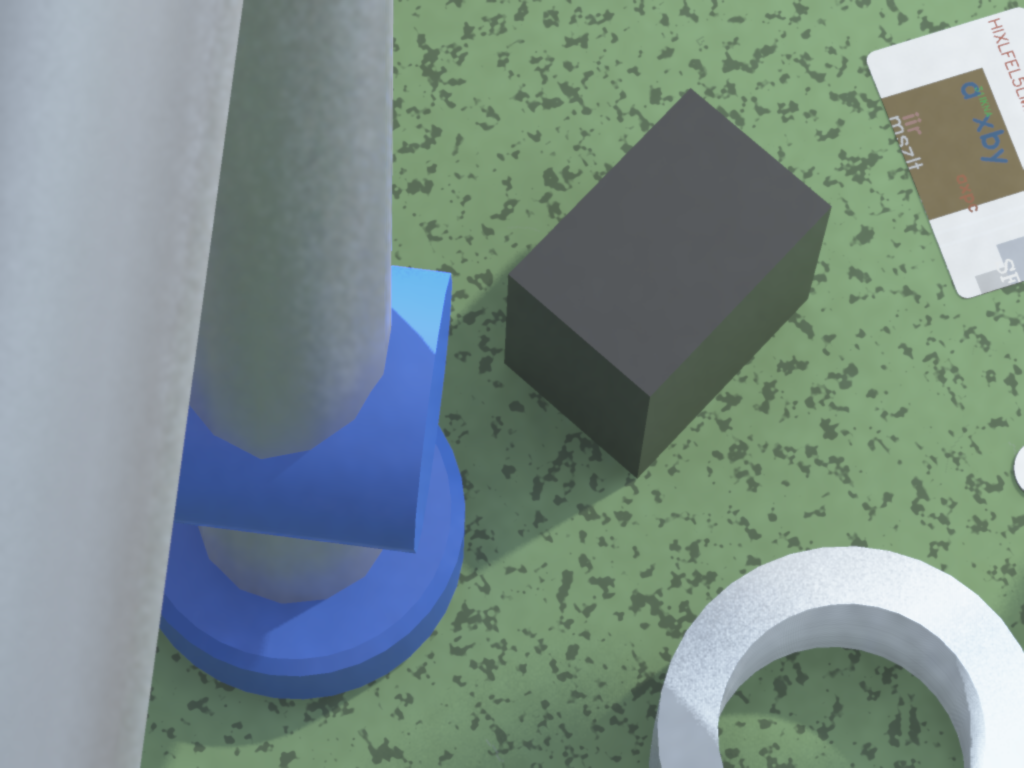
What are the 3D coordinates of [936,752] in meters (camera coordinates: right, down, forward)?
(0.125, 0.108, 1.169)

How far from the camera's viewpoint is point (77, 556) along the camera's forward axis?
1.755 feet

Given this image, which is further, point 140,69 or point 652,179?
point 652,179

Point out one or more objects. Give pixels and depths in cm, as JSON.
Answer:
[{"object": "block", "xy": [663, 282], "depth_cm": 113.2}]

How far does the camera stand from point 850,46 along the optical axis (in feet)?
4.073

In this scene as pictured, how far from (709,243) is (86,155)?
0.614 metres

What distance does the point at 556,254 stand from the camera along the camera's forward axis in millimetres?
1134

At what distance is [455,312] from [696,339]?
0.110 m

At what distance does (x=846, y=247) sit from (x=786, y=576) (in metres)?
0.131

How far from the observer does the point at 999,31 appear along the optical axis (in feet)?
4.078

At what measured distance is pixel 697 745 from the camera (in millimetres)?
1120

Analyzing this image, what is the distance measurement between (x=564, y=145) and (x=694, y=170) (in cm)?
9.4

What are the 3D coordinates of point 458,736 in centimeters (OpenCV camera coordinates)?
(-1.6, 10.4, 116.8)

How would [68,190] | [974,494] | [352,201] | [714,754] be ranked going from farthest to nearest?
1. [974,494]
2. [714,754]
3. [352,201]
4. [68,190]

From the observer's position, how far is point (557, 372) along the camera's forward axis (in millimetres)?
1171

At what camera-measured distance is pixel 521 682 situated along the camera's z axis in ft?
3.852

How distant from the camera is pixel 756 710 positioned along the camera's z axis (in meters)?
1.173

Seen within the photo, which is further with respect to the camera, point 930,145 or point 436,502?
point 930,145
